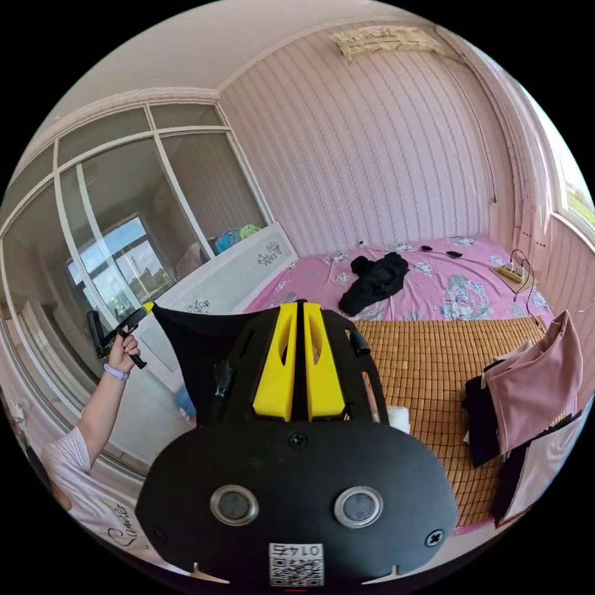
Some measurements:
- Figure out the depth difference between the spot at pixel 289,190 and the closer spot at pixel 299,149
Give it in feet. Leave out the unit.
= 1.0
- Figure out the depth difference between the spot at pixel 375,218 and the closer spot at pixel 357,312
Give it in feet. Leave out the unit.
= 1.5
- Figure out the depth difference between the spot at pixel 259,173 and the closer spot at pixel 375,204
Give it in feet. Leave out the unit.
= 0.8
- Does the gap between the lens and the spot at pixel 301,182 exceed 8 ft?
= no
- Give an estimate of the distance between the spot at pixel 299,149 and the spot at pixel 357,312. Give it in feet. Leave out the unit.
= 4.7
